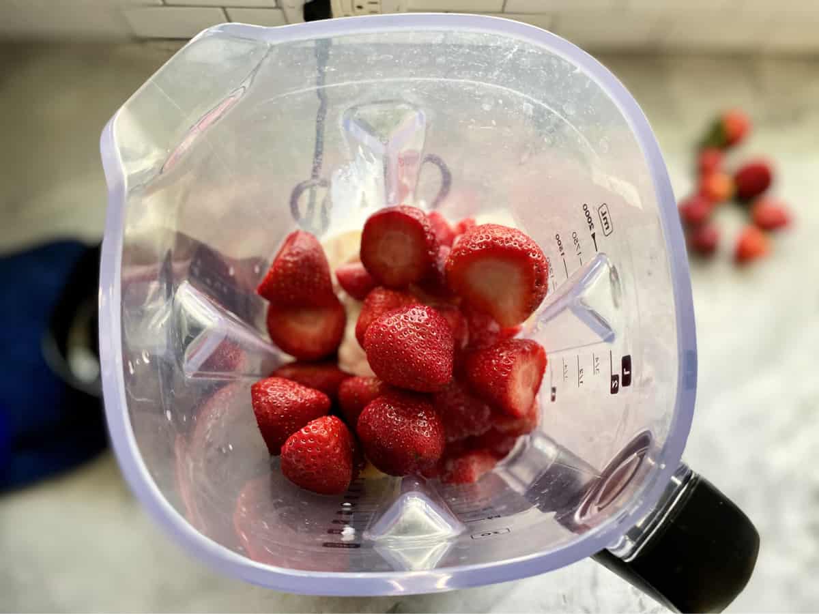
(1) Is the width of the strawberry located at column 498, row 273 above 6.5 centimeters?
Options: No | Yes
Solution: No
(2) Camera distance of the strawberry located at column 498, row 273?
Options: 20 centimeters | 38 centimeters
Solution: 38 centimeters
